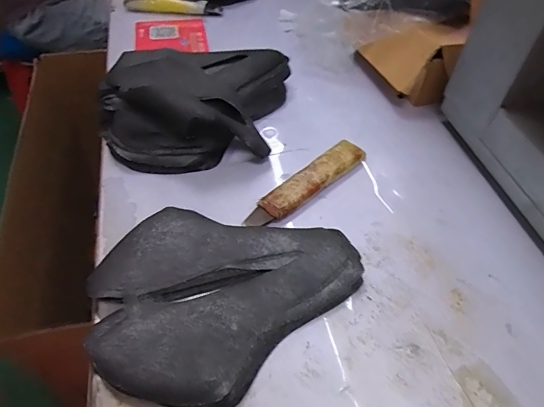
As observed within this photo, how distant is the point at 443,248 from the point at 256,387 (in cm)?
25.0

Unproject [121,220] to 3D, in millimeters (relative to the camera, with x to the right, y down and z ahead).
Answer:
(-164, 19, 449)

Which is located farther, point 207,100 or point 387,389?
point 207,100

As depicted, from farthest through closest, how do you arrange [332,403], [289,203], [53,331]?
1. [53,331]
2. [289,203]
3. [332,403]

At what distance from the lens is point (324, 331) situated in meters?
0.384

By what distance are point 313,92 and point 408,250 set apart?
0.321m

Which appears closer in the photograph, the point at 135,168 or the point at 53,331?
the point at 135,168

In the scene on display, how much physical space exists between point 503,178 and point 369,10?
0.296 m

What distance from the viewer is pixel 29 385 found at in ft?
1.978

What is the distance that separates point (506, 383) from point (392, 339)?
0.335ft

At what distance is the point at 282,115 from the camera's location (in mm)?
611

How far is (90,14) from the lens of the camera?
108.0 cm

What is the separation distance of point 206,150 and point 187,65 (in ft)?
0.509

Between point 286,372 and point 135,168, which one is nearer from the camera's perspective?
point 286,372

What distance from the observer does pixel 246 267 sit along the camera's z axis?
1.333ft

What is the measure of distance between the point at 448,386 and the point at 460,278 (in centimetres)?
11.7

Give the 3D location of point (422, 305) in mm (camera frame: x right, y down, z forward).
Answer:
(149, 102, 408)

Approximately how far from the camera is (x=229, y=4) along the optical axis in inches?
30.80

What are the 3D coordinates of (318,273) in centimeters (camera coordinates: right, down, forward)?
(4.5, 6.8, 39.9)

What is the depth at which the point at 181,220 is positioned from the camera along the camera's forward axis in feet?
1.430

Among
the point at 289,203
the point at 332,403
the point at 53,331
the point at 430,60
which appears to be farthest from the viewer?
the point at 53,331

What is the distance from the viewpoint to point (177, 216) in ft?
1.438

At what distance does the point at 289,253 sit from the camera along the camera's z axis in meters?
0.416
